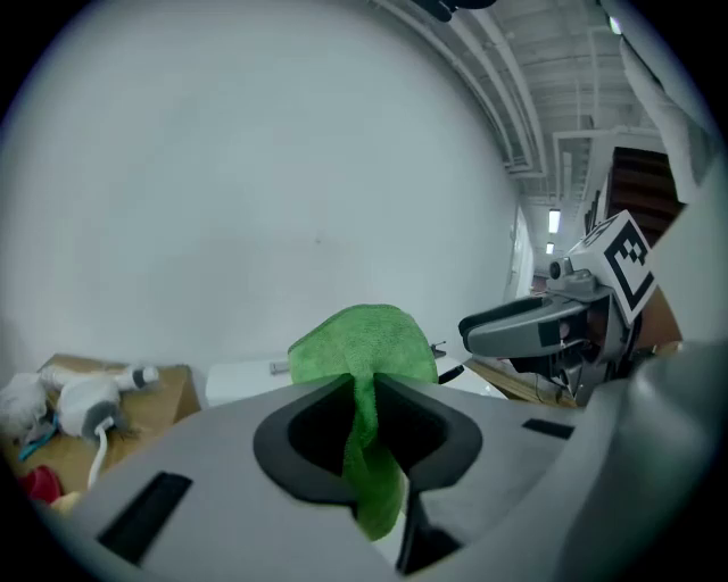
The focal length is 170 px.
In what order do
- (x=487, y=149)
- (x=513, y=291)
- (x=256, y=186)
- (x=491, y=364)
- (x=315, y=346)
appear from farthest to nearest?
1. (x=513, y=291)
2. (x=491, y=364)
3. (x=487, y=149)
4. (x=256, y=186)
5. (x=315, y=346)

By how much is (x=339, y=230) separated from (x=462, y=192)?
37.01 inches

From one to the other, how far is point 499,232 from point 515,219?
90.8 centimetres

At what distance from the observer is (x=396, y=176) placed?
63.9 cm

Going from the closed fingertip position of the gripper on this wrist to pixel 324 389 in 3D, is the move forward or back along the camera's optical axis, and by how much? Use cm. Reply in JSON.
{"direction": "back", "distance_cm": 2.3}

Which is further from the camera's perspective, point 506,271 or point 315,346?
point 506,271

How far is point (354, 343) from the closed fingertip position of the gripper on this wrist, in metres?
0.02

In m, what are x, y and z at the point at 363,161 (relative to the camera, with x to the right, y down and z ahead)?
(-0.001, -0.477, 0.545)

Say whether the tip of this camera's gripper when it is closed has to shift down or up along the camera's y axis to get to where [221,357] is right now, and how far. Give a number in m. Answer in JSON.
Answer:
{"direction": "down", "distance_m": 0.150}

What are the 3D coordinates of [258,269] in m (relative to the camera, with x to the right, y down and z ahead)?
(-0.301, -0.061, 0.446)

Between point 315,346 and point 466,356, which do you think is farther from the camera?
point 466,356

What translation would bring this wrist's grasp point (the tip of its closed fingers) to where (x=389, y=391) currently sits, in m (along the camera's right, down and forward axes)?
(0.007, 0.006, -0.018)

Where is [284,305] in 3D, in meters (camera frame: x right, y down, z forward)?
(-0.248, 0.044, 0.511)

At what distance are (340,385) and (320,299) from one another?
50.1 centimetres

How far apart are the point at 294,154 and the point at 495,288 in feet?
7.18

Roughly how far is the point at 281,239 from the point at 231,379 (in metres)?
0.39

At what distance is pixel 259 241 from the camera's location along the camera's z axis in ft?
1.42

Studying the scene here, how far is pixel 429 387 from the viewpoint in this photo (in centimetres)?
8.6

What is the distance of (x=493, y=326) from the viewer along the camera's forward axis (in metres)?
0.12

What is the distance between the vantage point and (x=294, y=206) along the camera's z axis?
1.512ft

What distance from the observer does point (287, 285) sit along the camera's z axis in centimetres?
50.3

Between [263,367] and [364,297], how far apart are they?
0.43 meters

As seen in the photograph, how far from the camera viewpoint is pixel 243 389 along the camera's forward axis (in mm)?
295

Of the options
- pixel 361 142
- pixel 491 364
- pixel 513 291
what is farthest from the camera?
pixel 513 291

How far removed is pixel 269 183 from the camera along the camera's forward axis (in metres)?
0.40

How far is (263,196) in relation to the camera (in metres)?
0.41

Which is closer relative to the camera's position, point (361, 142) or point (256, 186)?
point (256, 186)
